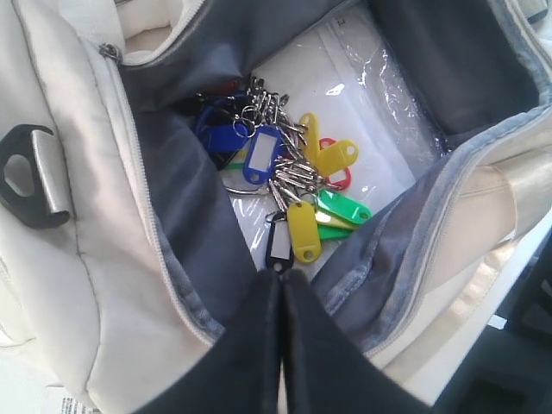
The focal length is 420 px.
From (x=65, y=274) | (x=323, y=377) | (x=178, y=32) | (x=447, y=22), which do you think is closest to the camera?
(x=323, y=377)

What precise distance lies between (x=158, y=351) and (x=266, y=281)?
110 millimetres

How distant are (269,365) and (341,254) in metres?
0.21

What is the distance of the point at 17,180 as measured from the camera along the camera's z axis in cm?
19.3

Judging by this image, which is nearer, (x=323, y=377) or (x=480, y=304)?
(x=323, y=377)

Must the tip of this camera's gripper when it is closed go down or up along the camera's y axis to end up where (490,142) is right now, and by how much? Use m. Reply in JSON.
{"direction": "up", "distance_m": 0.055}

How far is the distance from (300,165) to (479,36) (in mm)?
166

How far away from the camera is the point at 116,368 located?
17.9 cm

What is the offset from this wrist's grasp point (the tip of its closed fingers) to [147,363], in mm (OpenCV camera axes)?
(-57, 45, 68)

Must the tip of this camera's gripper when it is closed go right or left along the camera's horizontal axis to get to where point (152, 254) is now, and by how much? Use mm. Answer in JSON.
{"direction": "left", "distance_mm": 58}

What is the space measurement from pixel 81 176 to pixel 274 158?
0.17 meters

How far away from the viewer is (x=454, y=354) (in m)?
0.38

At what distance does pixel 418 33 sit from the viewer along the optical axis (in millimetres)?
373

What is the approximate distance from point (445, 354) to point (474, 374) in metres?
0.14

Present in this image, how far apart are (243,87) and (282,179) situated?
0.08 m

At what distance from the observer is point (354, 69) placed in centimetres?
39.2

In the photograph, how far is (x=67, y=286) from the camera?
0.590ft

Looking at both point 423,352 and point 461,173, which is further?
point 423,352

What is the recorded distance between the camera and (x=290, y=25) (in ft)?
1.08

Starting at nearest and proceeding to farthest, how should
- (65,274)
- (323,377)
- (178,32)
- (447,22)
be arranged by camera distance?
1. (323,377)
2. (65,274)
3. (178,32)
4. (447,22)

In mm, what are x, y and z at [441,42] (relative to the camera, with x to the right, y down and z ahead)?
(140, -122, 359)

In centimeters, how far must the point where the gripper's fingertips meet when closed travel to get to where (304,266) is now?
20.6

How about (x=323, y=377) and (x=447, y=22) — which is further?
(x=447, y=22)

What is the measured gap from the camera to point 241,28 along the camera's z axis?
0.32m

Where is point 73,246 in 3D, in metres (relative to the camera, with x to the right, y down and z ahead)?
(-0.091, 0.026, 0.194)

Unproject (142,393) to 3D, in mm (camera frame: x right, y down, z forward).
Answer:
(-57, 88, 184)

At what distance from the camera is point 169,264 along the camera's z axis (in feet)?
0.65
